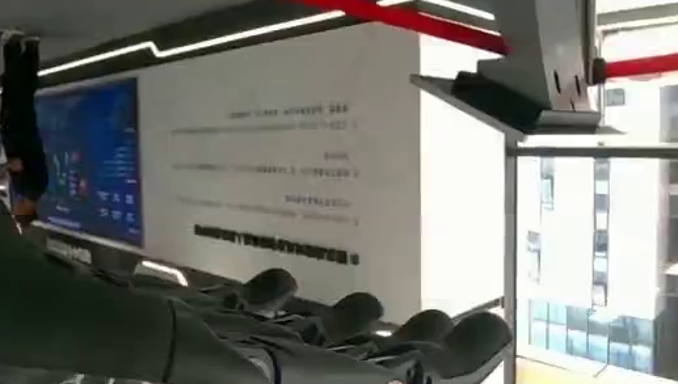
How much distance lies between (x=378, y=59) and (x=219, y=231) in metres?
2.010

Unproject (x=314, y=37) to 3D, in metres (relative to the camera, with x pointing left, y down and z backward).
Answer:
(0.162, -1.023, -3.726)

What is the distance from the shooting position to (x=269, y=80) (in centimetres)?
406.0

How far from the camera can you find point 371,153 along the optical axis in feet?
11.316

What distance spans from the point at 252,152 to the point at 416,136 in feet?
4.841

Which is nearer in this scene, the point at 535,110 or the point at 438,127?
the point at 535,110

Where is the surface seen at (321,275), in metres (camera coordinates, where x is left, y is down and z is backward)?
(0.110, 0.556, -3.804)

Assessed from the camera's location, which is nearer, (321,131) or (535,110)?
(535,110)

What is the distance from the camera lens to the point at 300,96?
3.840 metres

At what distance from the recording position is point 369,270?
3526 mm

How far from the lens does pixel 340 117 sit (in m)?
3.599

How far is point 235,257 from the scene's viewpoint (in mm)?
4459

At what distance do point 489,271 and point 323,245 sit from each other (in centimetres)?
113.3

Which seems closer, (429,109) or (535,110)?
(535,110)

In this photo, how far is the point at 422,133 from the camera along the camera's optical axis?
126.99 inches

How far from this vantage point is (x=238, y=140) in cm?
433.3

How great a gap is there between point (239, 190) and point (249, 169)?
217 mm

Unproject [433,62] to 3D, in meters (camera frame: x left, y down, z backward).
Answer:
(-0.545, -0.749, -3.233)

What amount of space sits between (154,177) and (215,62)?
1359 millimetres

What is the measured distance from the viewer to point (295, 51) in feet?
12.629

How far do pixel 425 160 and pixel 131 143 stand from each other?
333.5 cm
